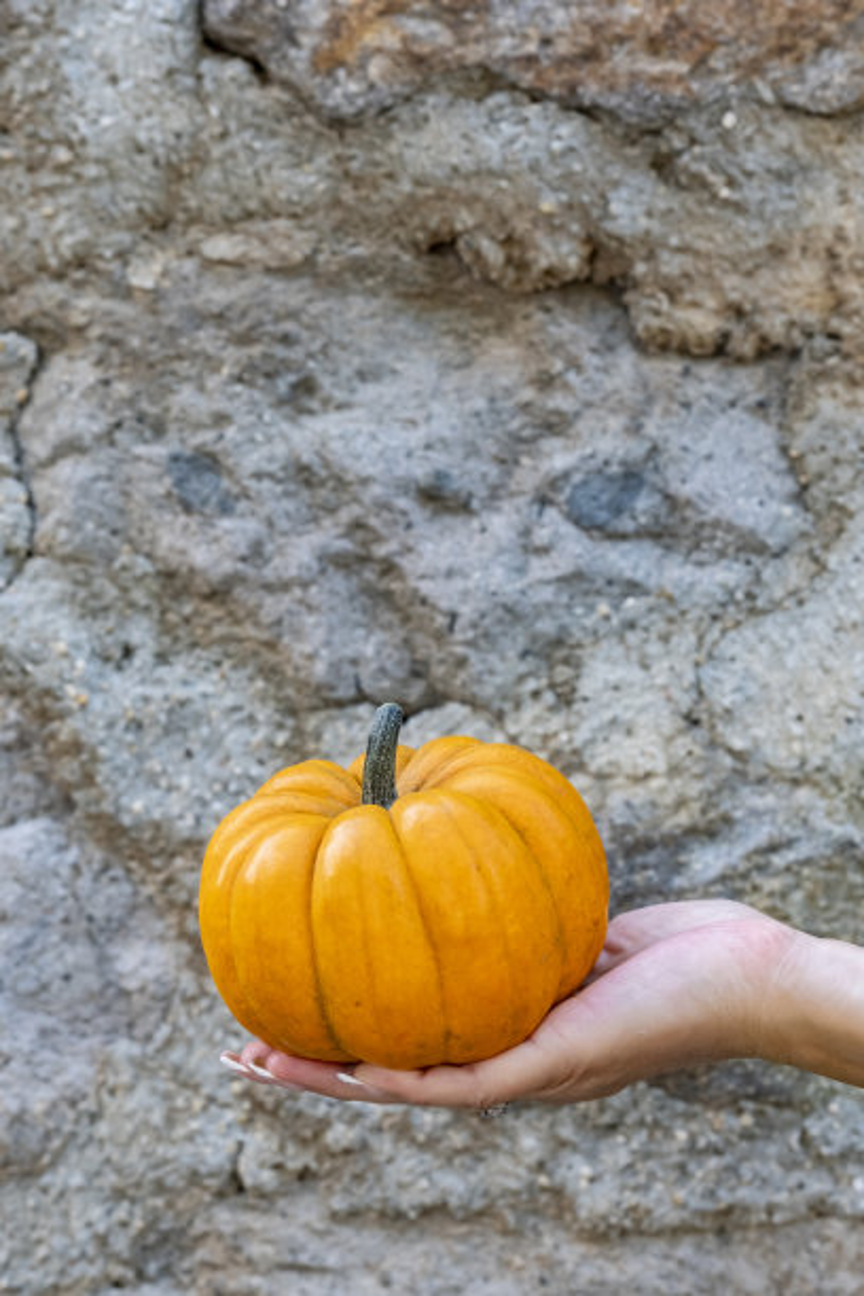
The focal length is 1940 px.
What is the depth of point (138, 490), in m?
0.758
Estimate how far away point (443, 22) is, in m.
0.725
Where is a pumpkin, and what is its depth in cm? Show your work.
Position in the image: (403, 903)
Endpoints: (204, 941), (602, 865)
Size in the image = sqrt((602 - 204)^2 + (941 - 865)^2) = 405 px
Actual size ≈ 12.2 cm
Depth = focal length * actual size / size in the image = 1940 * 12.2 / 405 = 58.4 cm
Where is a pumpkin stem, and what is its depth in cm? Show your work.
Position in the image: (382, 757)
Endpoints: (375, 803), (388, 704)
Size in the image = sqrt((388 - 375)^2 + (803 - 704)^2) = 100 px
Actual size ≈ 3.1 cm
Depth = focal length * actual size / size in the image = 1940 * 3.1 / 100 = 60.1 cm
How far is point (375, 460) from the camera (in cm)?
75.5
